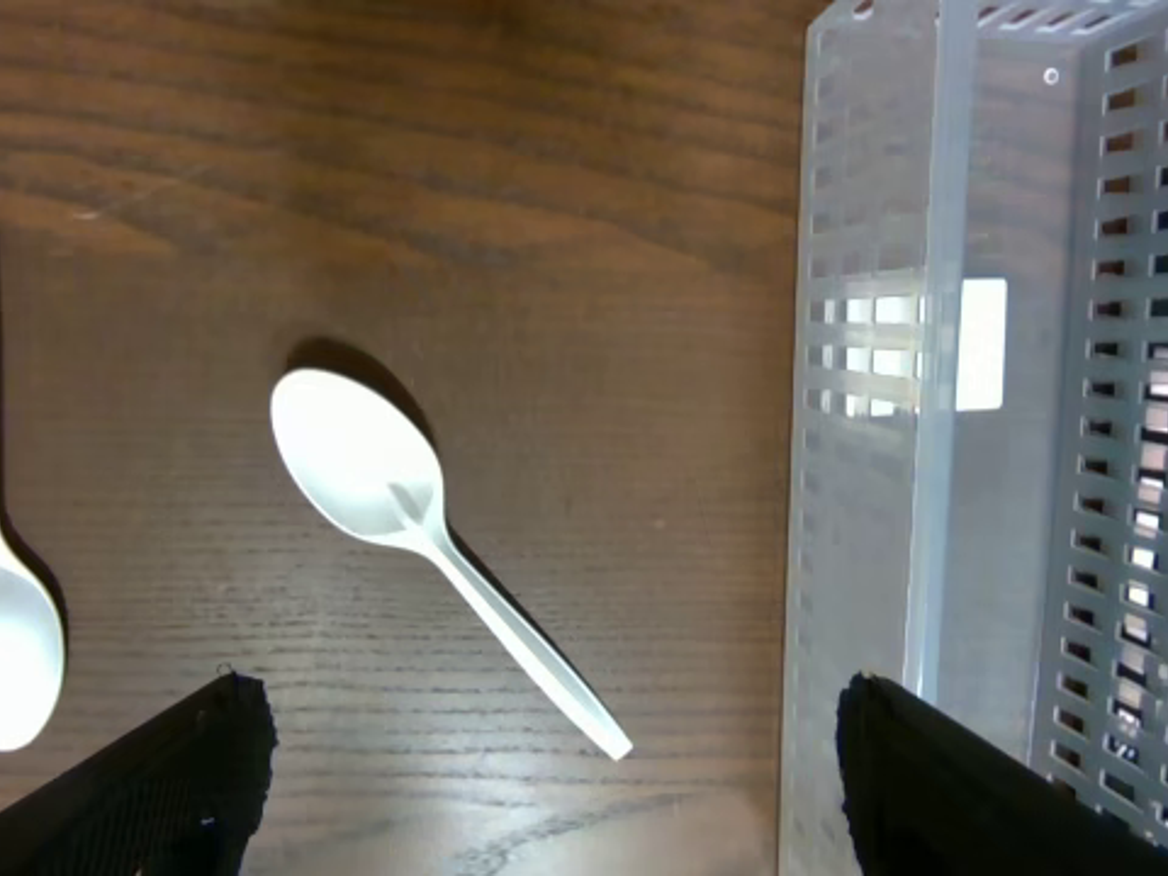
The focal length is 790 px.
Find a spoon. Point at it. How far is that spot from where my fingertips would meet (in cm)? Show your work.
Where the fingertips would meet: pixel (538, 719), depth ~ 9.5 cm
Spoon: pixel (358, 458), depth ~ 23.6 cm
Forward = object depth - fingertip depth = 23.6 - 9.5 = 14.1 cm
Right of the fingertips ~ -5.5 cm
Down from the fingertips ~ -2.8 cm
Straight-line distance = sqrt(forward**2 + right**2 + down**2) = sqrt(14.1**2 + (-5.5)**2 + (-2.8)**2) = 15.4 cm
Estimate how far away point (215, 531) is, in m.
0.24
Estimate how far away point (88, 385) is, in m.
0.23
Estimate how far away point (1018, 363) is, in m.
0.28
